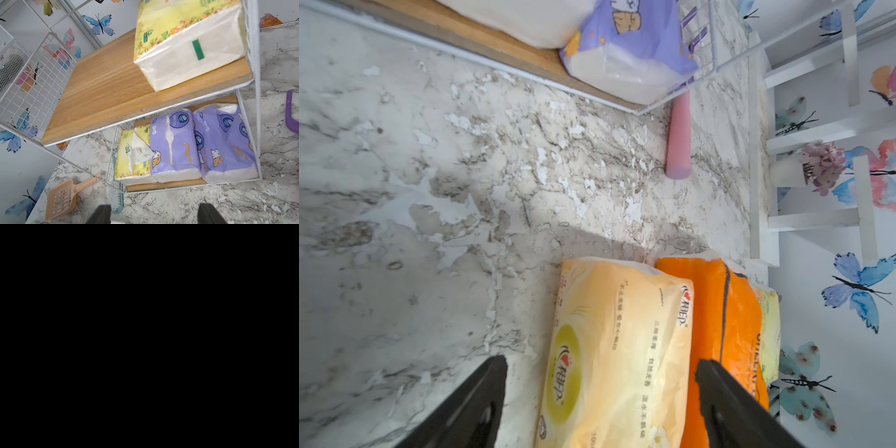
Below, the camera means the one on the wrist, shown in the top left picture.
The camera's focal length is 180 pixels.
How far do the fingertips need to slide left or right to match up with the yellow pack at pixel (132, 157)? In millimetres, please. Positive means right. -42
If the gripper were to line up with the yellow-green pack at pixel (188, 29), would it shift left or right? right
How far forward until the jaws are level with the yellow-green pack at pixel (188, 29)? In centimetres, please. 9.2
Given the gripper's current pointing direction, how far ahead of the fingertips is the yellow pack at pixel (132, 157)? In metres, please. 0.250
